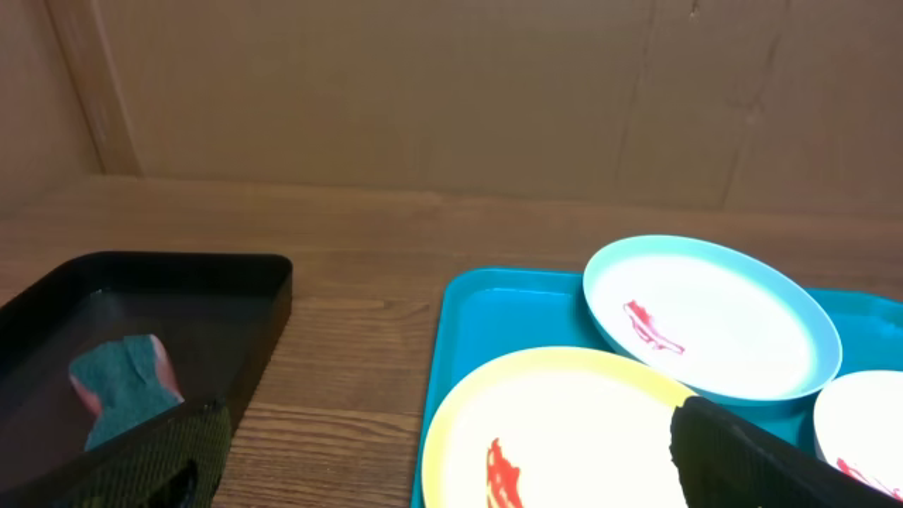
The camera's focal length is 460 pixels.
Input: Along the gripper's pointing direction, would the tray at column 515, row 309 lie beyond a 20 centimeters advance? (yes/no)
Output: Yes.
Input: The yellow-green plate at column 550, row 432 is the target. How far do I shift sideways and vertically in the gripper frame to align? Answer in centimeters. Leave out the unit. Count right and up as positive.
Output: 6.2, -15.2
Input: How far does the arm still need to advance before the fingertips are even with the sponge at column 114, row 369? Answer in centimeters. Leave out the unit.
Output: 15.0
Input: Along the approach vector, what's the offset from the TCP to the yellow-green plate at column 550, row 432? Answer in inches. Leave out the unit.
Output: 5.4
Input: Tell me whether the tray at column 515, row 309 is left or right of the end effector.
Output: right
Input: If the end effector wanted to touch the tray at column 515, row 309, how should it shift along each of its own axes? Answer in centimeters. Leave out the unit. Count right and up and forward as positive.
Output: 5.5, -14.5, 26.5
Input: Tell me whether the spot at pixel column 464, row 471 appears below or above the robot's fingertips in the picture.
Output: Below.
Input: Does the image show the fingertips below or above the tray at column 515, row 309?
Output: Below.
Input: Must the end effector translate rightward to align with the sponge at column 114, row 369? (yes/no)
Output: No.
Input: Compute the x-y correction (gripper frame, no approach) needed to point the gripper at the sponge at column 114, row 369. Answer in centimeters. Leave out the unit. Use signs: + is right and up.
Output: -20.9, -11.5
